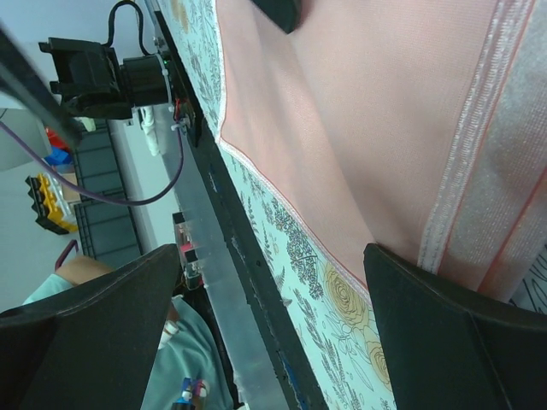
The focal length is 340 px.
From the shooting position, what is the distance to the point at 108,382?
87mm

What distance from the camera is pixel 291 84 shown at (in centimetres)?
17.6

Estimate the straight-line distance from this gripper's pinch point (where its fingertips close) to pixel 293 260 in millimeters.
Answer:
98

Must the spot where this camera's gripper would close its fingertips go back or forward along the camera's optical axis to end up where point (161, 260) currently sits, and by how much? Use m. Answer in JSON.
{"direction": "back", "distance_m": 0.023}

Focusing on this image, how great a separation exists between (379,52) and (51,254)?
109.46 inches

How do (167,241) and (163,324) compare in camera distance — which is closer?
(163,324)

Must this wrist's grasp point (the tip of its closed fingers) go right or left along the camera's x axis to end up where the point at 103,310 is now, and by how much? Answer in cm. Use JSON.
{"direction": "left", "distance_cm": 4.2}

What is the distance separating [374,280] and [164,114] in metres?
0.66

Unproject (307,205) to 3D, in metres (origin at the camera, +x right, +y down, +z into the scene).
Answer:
(0.019, -0.002, 0.196)

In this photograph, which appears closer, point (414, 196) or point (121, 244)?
point (414, 196)

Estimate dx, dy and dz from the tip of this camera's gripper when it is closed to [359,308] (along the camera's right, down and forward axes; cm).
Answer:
(4.7, 3.4, 2.8)

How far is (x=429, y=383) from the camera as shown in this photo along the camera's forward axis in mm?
88

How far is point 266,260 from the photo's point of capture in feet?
0.99

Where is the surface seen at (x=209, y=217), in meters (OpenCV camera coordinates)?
(-0.096, 0.013, 0.506)

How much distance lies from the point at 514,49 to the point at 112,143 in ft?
9.41

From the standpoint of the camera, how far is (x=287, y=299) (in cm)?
28.0

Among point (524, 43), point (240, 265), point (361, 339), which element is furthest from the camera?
point (240, 265)

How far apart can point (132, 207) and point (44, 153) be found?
1.36 m

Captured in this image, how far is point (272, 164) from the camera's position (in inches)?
8.92

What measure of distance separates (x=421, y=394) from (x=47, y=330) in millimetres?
94

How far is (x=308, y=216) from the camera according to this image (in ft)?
0.65

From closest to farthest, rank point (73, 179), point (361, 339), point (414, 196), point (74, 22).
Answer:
point (414, 196) → point (361, 339) → point (74, 22) → point (73, 179)

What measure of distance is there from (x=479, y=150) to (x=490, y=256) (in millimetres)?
30

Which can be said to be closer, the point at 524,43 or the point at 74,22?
the point at 524,43

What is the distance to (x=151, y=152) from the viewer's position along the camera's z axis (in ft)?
3.31

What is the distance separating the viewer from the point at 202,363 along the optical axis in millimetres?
948

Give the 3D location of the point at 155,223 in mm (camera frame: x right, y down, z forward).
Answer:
(-842, 104, 2378)
